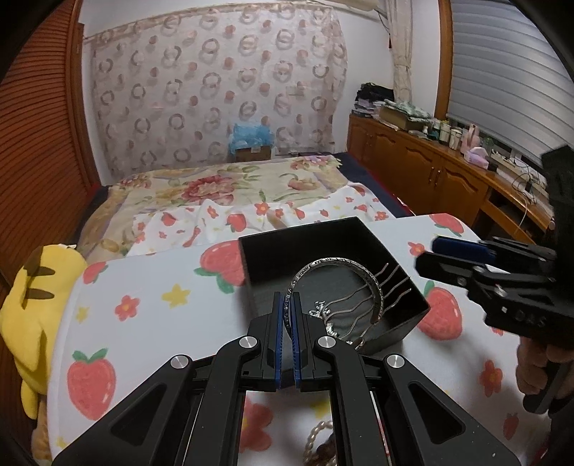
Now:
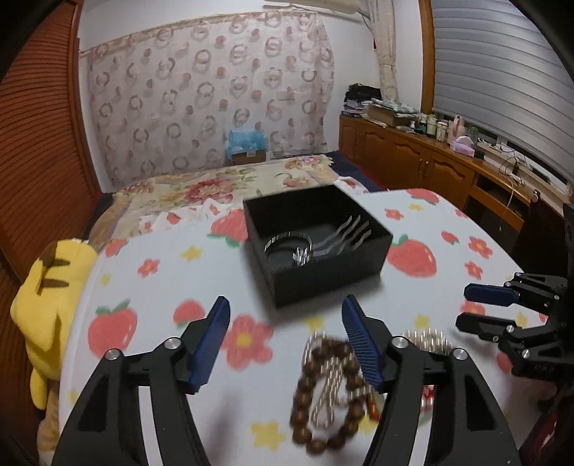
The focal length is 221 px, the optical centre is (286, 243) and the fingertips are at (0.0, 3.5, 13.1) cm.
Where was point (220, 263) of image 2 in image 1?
[209, 312]
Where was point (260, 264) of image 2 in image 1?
[255, 320]
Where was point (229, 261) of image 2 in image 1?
[220, 311]
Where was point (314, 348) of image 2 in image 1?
[320, 444]
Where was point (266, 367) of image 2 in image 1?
[264, 455]
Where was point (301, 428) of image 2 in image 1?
out of view
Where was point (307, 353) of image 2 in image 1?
[310, 444]
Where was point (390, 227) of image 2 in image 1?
[415, 272]
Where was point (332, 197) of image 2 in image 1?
[352, 231]
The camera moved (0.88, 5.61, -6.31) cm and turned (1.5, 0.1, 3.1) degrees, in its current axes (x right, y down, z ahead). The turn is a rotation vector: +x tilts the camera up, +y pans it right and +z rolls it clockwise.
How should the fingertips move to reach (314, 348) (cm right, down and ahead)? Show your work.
Match in image 1: (320, 444)
Lens distortion: too large to triangulate
Depth by eye ≈ 16.0 cm
Right of the camera ≈ 2.2 cm
Down from the camera ≈ 8.3 cm
From the fingertips = (right, down, depth) - fingertips = (2.2, 8.3, 16.0) - (0.0, 3.5, 13.1) = (2.2, 4.8, 2.9) cm
Would the fingertips close on that exact spot? no
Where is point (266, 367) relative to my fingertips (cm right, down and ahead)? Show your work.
Match in image 1: (264, 455)
Lens distortion: too large to triangulate
Depth by eye ≈ 16.5 cm
Right of the camera ≈ -1.7 cm
Down from the camera ≈ 10.4 cm
From the fingertips = (right, down, depth) - fingertips = (-1.7, 10.4, 16.5) - (0.0, 3.5, 13.1) = (-1.7, 6.9, 3.4) cm
Would the fingertips close on that exact spot? no
